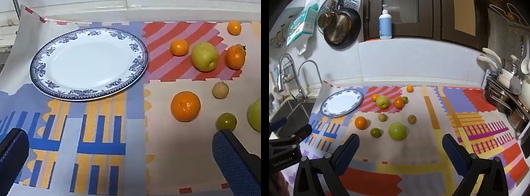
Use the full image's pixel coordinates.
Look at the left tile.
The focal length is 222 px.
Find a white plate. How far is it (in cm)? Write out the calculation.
Position in the image: (89, 63)
Edges: (29, 67), (147, 62)
Span in pixels = sqrt((147 - 29)^2 + (67 - 62)^2) = 118 px
Actual span: about 21.8 cm
Depth = focal length * actual span / span in pixels = 222 * 21.8 / 118 = 41.0 cm
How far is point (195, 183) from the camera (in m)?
0.218
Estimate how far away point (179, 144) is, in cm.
26.3
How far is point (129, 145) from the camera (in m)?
0.269
